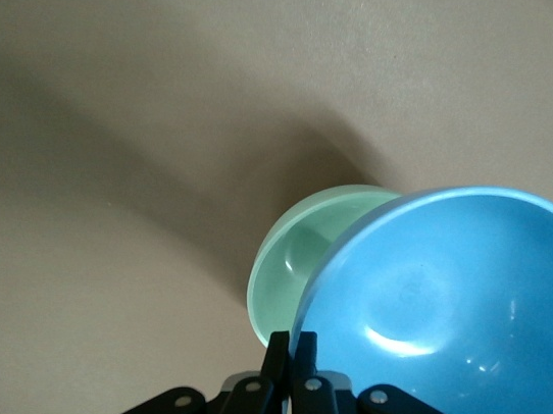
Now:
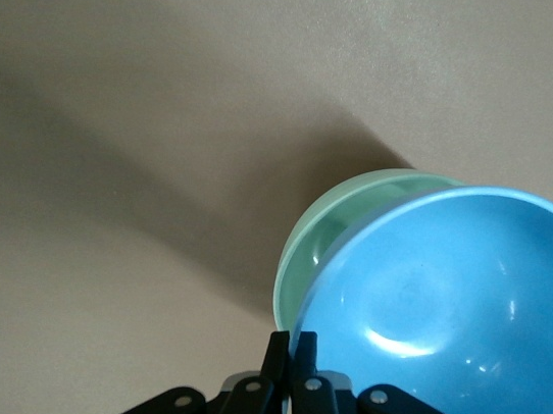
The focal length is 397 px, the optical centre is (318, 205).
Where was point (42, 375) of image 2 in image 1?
[43, 366]
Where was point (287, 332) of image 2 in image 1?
on the gripper
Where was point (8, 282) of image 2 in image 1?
[14, 283]
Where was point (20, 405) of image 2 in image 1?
[24, 392]
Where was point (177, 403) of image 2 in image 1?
on the gripper
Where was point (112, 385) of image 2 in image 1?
[107, 375]
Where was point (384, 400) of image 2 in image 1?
on the gripper
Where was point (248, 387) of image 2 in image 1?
on the gripper
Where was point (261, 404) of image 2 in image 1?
on the gripper
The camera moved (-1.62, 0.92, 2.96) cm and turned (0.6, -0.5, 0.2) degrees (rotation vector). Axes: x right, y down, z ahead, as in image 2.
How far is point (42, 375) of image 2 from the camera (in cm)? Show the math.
In image 1: (43, 366)
Lens distortion: small
Without the rotation = (43, 366) rotated by (-0.6, 0.5, -0.2) degrees = (47, 371)
Parallax in x = 47 − 42 = 5 px, too small to triangulate
Depth ≈ 25.5 cm
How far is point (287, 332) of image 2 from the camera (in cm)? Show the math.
In image 1: it moves with the camera, so can't triangulate
Depth ≈ 16.2 cm
